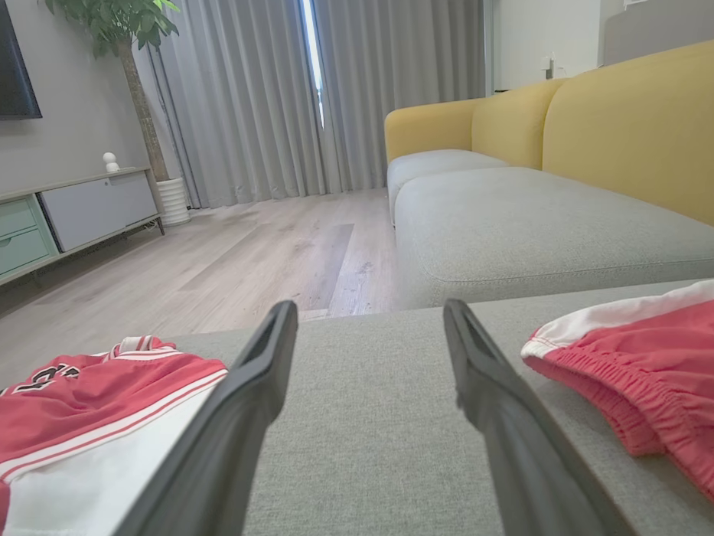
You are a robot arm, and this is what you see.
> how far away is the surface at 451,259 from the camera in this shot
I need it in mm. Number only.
628
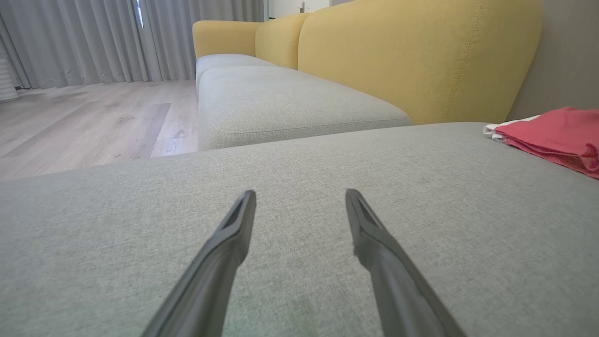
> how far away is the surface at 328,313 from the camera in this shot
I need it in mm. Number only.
108
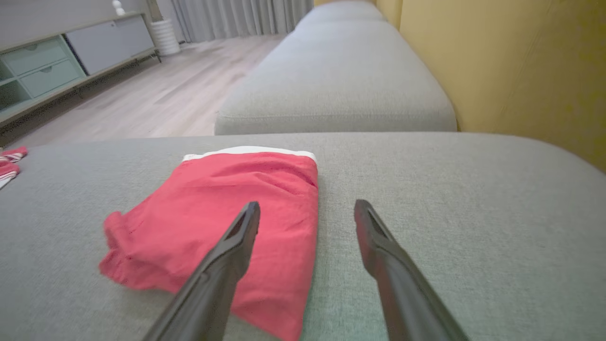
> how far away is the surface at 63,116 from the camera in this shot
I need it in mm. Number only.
1656
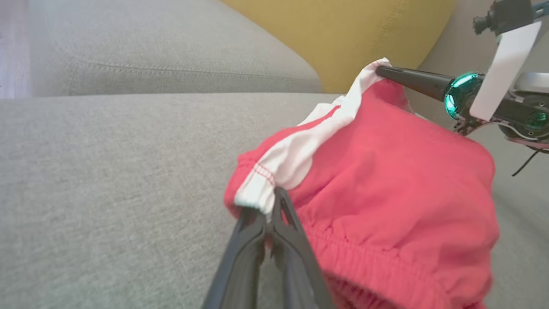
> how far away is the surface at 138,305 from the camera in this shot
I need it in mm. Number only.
82
